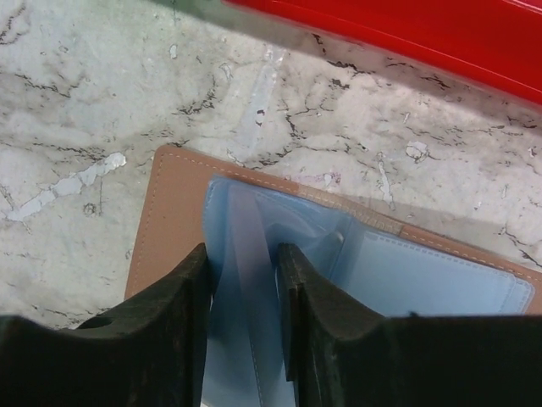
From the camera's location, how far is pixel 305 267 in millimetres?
115

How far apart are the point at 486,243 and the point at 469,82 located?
0.071 meters

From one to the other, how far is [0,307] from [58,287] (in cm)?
3.4

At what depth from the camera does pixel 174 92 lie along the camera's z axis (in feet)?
0.463

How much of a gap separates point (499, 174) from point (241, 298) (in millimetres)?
109

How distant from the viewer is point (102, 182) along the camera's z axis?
6.01 inches

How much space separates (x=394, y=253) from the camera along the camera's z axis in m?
0.148

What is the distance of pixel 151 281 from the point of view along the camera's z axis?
0.533 ft

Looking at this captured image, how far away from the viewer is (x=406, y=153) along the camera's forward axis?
142mm

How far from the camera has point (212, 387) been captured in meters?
0.150

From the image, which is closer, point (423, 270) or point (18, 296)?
point (423, 270)

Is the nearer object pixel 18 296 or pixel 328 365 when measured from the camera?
pixel 328 365

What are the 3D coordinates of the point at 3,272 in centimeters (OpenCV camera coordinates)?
(-12.5, 3.2, 16.7)

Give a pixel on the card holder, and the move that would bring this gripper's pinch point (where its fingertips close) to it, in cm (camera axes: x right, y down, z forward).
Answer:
(163, 229), offset (-3.6, -0.8, 0.7)

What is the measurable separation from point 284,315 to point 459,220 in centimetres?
8.0

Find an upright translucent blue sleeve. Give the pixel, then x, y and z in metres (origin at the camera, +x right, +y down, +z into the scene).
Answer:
(248, 238), at (-0.009, 0.013, 0.140)

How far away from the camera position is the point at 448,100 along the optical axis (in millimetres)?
135

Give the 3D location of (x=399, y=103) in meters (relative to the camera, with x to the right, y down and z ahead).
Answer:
(0.048, -0.037, 0.137)

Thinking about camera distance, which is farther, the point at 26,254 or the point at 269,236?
the point at 26,254
